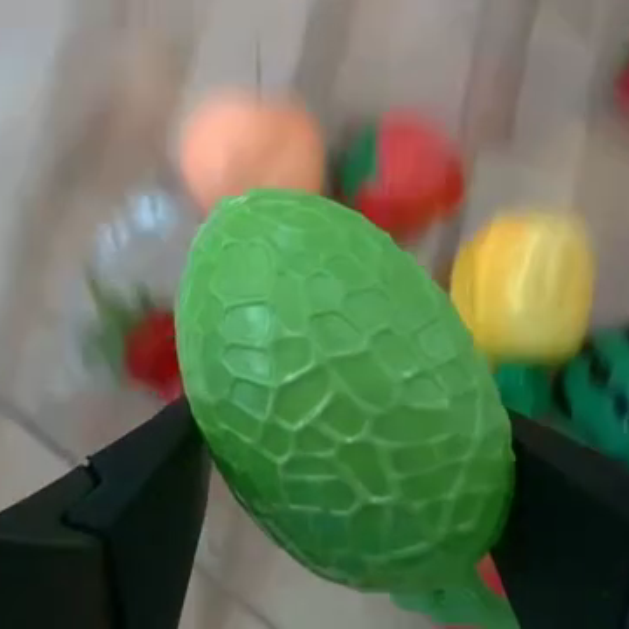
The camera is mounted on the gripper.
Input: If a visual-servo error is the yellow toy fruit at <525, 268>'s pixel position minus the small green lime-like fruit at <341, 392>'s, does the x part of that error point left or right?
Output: right
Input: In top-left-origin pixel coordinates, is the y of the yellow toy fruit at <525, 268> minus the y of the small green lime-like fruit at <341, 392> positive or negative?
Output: negative
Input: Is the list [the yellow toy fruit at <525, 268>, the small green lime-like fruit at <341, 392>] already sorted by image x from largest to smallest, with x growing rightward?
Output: yes
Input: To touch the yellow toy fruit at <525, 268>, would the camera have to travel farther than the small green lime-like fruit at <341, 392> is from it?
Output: yes
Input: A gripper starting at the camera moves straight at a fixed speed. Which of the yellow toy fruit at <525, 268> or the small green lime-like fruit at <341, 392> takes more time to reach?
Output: the yellow toy fruit
